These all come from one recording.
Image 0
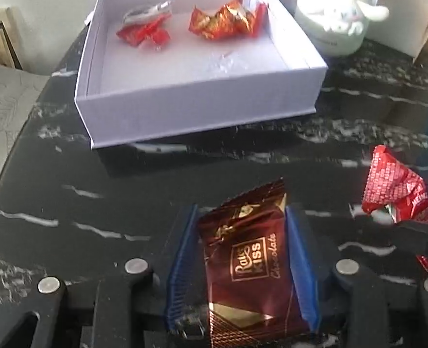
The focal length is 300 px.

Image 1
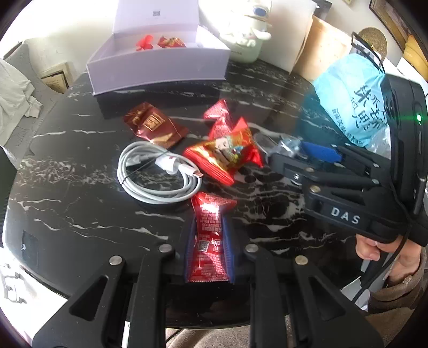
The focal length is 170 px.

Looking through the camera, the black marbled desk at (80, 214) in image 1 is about 0.116 meters away.
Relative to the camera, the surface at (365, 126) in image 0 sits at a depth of 0.280 meters.
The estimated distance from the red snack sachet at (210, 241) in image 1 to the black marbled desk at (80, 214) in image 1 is 0.122 meters.
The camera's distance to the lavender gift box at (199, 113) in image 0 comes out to 0.259 meters.
